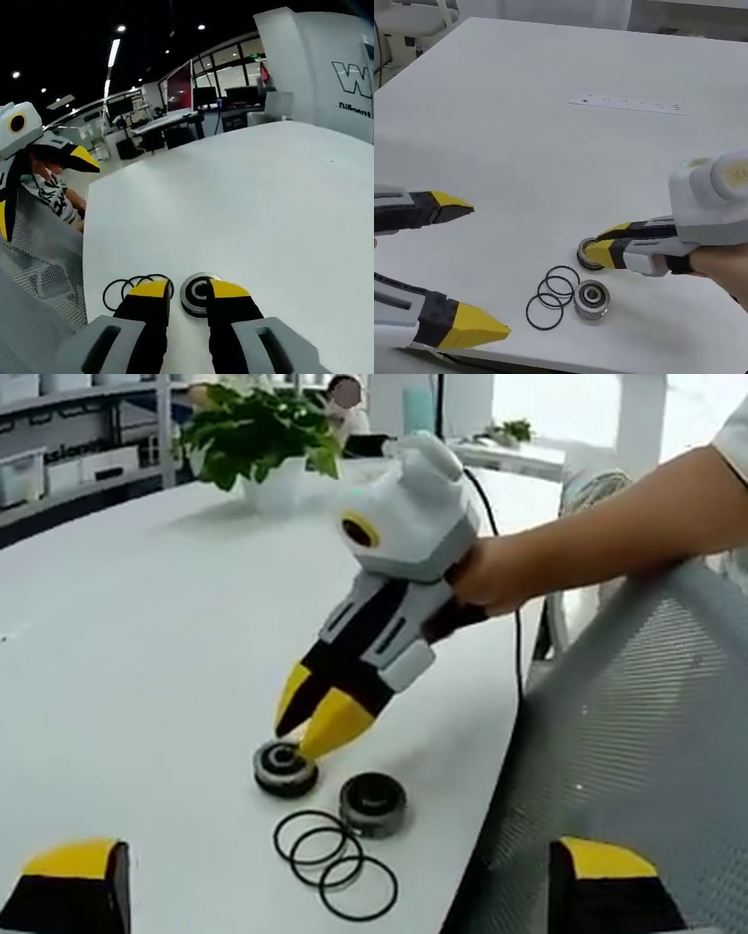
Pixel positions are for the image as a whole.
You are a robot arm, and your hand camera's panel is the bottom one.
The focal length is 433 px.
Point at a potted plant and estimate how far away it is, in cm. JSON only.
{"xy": [254, 429], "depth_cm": 79.7}
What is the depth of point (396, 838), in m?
0.25
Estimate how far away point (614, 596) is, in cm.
32.2
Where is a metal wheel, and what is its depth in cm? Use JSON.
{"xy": [370, 803], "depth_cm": 25.3}
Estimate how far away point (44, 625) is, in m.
0.47
